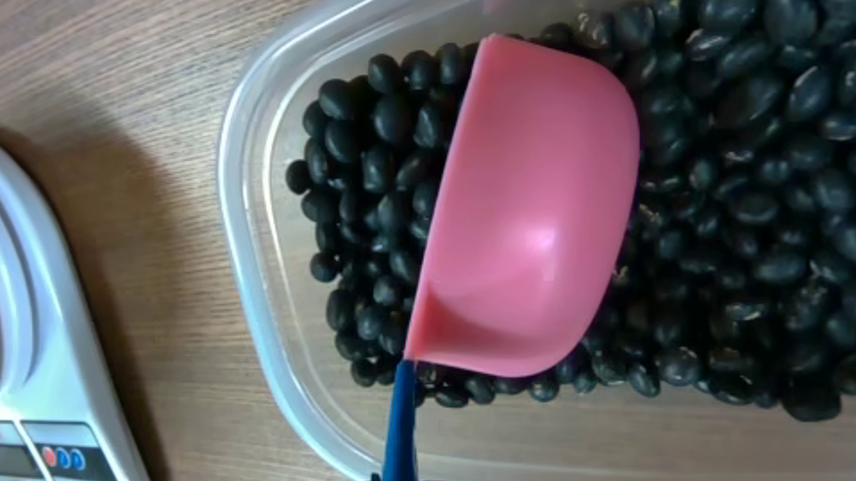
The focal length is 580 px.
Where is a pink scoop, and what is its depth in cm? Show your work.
Location: (540, 176)
Edge pixels: (493, 375), (569, 55)
Size in pixels = sqrt((569 - 493)**2 + (375 - 55)**2) = 329 px
True size ~ 6.8 cm
Depth = focal length * true size / size in pixels = 580 * 6.8 / 329 = 12.0 cm
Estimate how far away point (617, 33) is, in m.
0.12
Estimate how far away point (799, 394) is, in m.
0.12
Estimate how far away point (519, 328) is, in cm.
12.2
